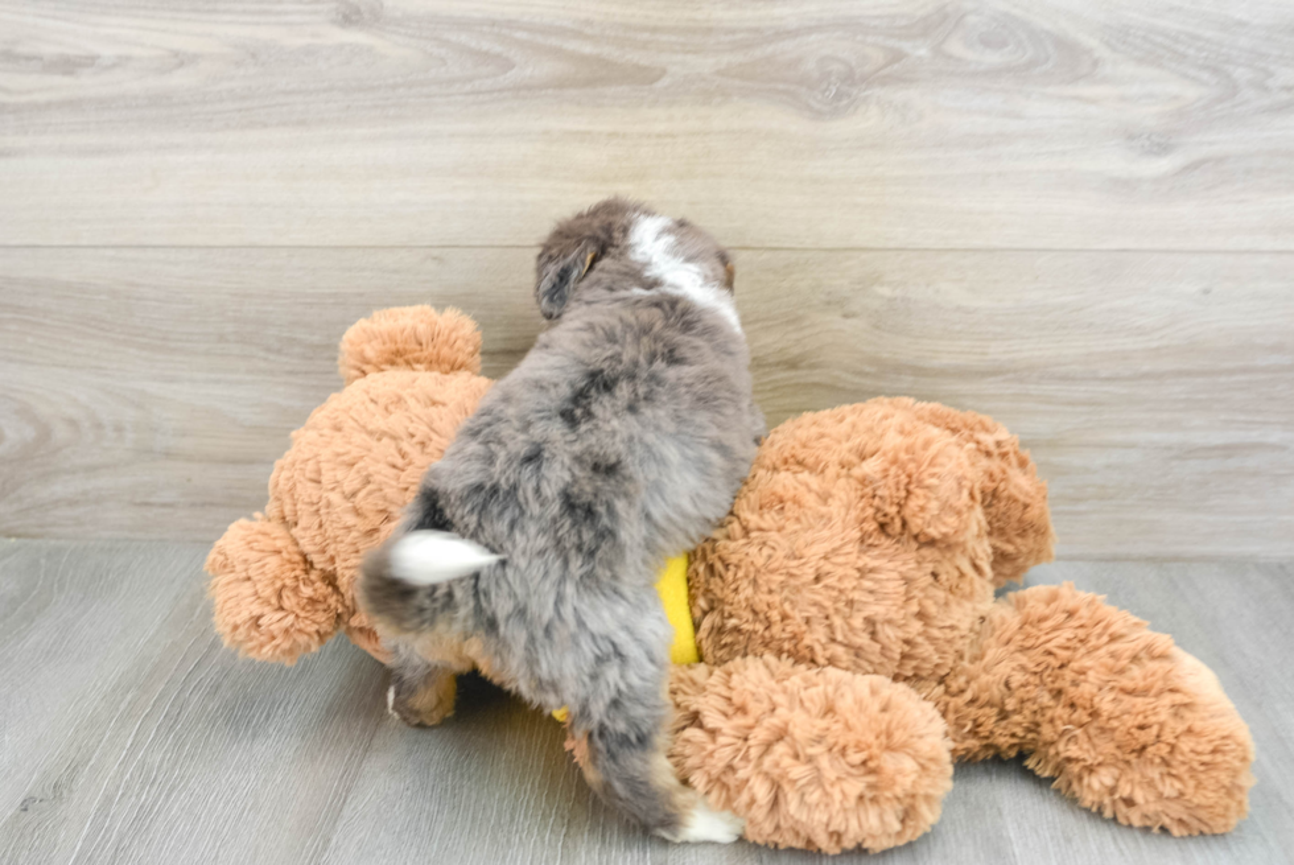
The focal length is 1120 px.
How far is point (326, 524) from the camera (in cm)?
55.9
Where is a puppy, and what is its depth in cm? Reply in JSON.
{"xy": [582, 506], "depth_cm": 48.7}
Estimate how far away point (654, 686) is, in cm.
49.8
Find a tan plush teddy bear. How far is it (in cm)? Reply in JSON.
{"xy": [794, 608], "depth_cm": 53.8}
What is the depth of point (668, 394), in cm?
50.9
